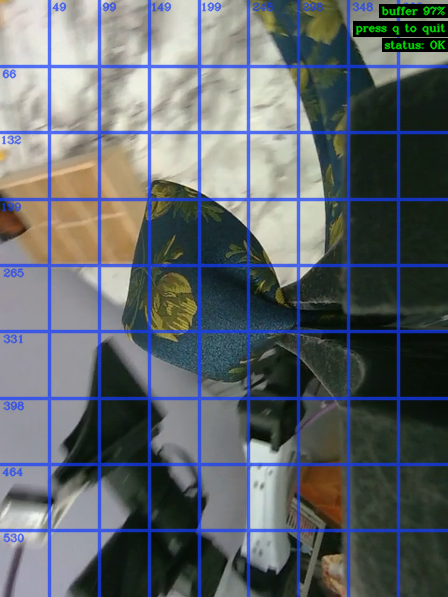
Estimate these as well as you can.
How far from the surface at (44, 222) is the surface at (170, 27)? approximately 36.6 centimeters
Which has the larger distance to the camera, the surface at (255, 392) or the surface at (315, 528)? the surface at (315, 528)
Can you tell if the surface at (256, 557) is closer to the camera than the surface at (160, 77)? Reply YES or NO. NO
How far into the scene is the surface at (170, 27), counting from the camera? approximately 34.9 centimeters
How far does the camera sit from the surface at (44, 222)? approximately 58.7 centimeters
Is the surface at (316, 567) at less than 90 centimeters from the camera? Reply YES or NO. NO
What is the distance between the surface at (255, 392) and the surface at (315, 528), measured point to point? approximately 207.8 centimeters
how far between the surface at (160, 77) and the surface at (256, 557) approximately 65.8 centimeters
